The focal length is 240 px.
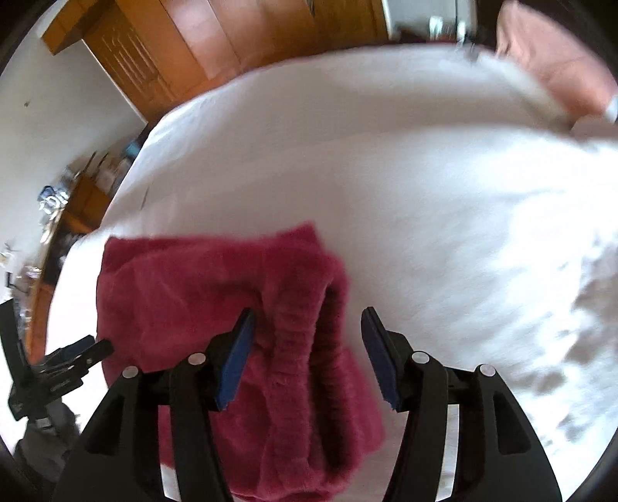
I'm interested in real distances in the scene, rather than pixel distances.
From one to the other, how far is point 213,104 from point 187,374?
3.216 feet

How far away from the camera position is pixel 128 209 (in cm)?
58.6

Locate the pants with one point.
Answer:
(193,290)

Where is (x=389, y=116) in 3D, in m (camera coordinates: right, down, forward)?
(0.184, -0.302, 0.447)

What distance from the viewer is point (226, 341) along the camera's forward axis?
8.6 centimetres

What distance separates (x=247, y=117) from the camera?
60.1 cm

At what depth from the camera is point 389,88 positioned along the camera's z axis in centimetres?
50.5

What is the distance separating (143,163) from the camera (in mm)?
709

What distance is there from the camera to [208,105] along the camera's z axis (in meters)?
0.764

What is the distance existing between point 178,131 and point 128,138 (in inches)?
97.19

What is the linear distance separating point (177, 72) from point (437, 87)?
224.7 cm

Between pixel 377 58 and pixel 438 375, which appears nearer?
pixel 438 375

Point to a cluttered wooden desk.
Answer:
[70, 216]

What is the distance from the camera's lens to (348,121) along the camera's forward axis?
0.468 meters

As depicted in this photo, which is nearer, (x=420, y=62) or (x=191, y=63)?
(x=420, y=62)

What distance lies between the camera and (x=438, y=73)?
507mm

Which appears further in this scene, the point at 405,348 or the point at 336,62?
the point at 336,62

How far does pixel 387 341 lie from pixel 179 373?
0.252ft

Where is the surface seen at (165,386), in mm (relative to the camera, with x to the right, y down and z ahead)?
(-49, 47, 62)
